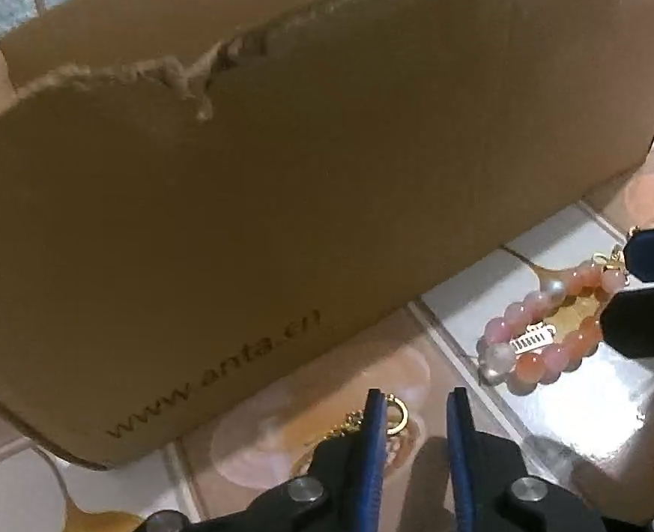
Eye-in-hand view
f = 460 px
Where in the image can you see a torn-edged box? Not visible? Then just say null. -> column 280, row 174
